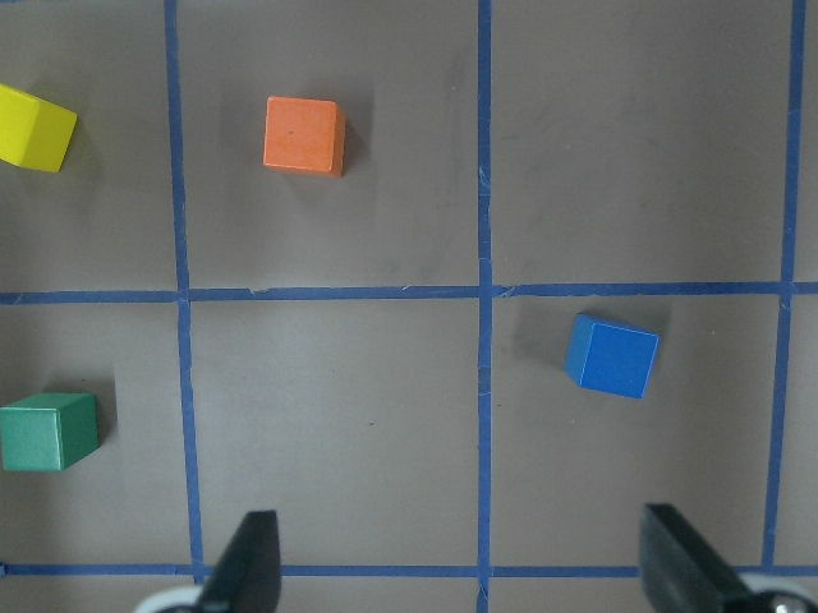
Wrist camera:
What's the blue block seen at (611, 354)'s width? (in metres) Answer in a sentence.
To grasp the blue block seen at (611, 354), the gripper must open about 0.063 metres.
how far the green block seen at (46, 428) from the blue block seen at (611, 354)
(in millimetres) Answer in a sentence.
Measured point to point, the green block seen at (46, 428) and the blue block seen at (611, 354) are 424 millimetres apart.
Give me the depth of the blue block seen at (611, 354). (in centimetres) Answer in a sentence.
The distance between the lens and the blue block seen at (611, 354) is 42.7 centimetres.
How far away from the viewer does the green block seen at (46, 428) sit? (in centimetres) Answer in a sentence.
The green block seen at (46, 428) lies at roughly 44.9 centimetres from the camera.
